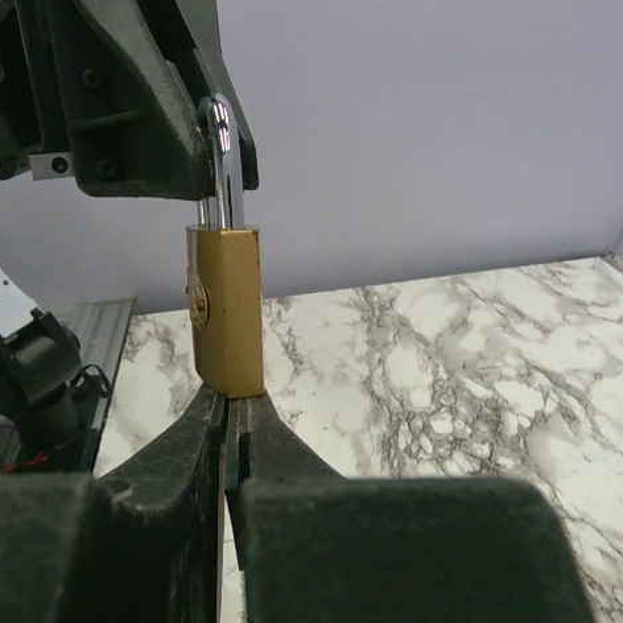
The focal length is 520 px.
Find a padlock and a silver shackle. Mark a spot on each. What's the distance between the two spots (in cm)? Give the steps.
Padlock: pixel (223, 254), depth ≈ 12.4 cm
Silver shackle: pixel (221, 211), depth ≈ 13.1 cm
Gap across the image ≈ 1.2 cm
Depth gap = 13.1 − 12.4 = 0.7 cm
Straight-line distance = √(gap across the image² + depth gap²) = √(1.2² + 0.7²) = 1.4 cm
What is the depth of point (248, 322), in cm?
12.7
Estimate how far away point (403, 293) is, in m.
0.74
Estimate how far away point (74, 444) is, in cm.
54.8
